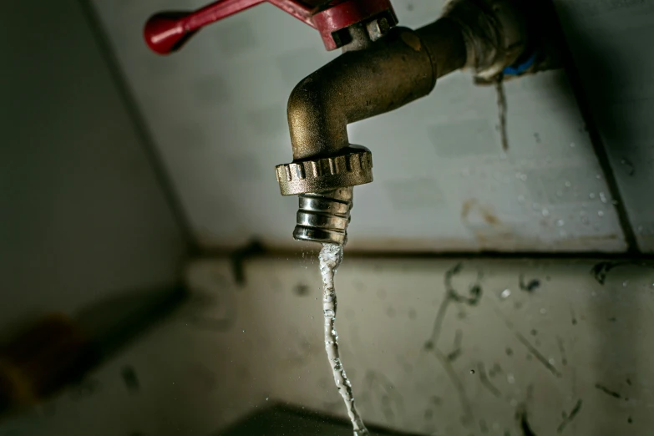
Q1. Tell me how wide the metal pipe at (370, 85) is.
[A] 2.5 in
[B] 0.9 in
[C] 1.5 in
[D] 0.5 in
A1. [B] 0.9 in

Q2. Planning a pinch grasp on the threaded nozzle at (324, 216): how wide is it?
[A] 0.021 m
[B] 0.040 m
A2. [A] 0.021 m

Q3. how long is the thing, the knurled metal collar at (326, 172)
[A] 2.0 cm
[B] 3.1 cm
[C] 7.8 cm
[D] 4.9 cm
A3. [B] 3.1 cm

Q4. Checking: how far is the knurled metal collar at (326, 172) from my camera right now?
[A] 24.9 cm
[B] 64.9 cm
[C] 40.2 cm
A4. [A] 24.9 cm

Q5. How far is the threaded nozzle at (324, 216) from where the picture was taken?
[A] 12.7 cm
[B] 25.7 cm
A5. [B] 25.7 cm

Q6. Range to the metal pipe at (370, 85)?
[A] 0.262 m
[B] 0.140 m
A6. [A] 0.262 m

